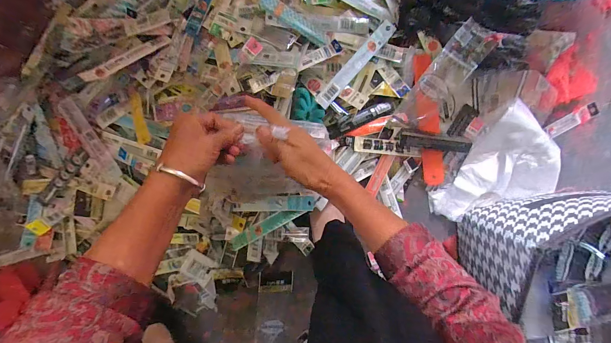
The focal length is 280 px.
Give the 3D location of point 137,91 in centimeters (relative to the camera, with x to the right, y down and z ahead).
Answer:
(-30.0, -14.3, 49.7)

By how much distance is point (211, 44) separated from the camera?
48.0cm

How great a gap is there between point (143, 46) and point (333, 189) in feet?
1.406

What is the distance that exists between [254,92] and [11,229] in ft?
1.915

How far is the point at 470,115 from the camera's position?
0.498 meters

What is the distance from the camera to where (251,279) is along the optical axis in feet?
1.829

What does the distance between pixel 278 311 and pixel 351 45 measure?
521mm

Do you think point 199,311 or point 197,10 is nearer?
point 197,10

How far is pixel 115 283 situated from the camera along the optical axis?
218mm

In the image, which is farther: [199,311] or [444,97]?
[199,311]

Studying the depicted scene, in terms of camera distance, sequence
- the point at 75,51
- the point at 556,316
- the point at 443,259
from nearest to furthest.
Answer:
the point at 443,259, the point at 556,316, the point at 75,51

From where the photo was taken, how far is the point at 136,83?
492mm

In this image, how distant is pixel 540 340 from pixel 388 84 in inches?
19.90

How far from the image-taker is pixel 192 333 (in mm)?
558

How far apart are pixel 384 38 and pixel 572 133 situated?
15.92 inches

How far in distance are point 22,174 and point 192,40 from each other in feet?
1.387

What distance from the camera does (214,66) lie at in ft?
1.609

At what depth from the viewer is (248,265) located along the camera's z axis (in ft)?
1.774

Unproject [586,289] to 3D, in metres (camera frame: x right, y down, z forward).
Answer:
(0.456, 0.192, 0.453)

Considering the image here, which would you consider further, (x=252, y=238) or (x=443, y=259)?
(x=252, y=238)

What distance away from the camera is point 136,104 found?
0.486m

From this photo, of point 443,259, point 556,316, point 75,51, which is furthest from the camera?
point 75,51

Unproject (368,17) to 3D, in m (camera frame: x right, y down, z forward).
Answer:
(0.111, -0.273, 0.491)
